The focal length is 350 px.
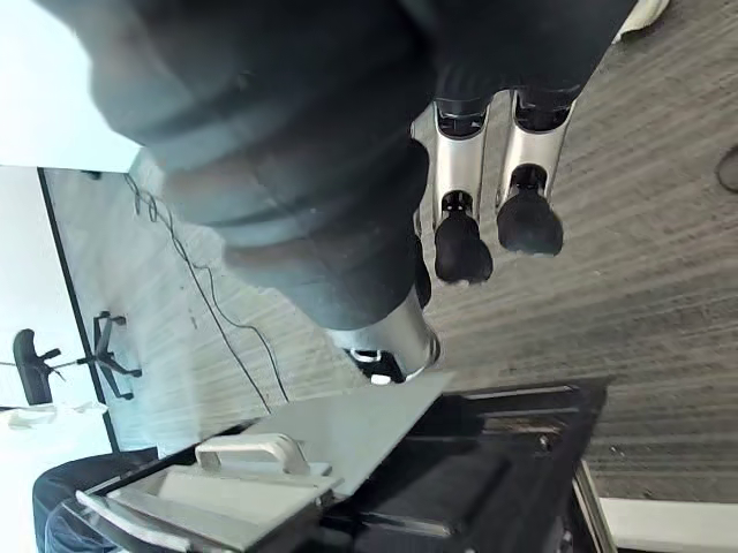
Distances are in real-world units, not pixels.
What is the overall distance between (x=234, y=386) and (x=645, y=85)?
1.469 metres

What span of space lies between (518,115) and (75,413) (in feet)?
8.183

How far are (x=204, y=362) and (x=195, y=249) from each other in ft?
1.661

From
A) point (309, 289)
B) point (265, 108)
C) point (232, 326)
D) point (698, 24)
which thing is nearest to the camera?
point (265, 108)

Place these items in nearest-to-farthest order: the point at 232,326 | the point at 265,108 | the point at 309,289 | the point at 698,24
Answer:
the point at 265,108
the point at 309,289
the point at 698,24
the point at 232,326

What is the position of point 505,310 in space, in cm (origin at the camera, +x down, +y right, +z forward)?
(3.8, 27.3, 65.3)

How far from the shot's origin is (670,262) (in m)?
0.495

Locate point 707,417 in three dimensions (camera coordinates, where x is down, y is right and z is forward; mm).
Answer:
(185, 505, 497)

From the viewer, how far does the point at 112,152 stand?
1.721 m

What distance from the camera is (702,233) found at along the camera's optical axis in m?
0.469

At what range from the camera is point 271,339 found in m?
1.176

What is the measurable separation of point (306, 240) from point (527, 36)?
0.054 m

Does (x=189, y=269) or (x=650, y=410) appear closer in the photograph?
(x=650, y=410)

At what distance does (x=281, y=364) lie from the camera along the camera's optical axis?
115.9 cm

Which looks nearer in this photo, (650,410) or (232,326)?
(650,410)

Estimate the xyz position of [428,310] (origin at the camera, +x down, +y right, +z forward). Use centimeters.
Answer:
(4.4, 14.8, 75.5)

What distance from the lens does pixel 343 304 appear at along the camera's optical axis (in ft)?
0.272

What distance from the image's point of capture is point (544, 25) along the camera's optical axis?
6.1 centimetres

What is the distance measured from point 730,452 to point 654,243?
319mm

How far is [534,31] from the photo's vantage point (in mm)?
61

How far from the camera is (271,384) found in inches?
48.38

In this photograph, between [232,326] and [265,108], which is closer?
[265,108]

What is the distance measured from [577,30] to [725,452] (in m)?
0.706
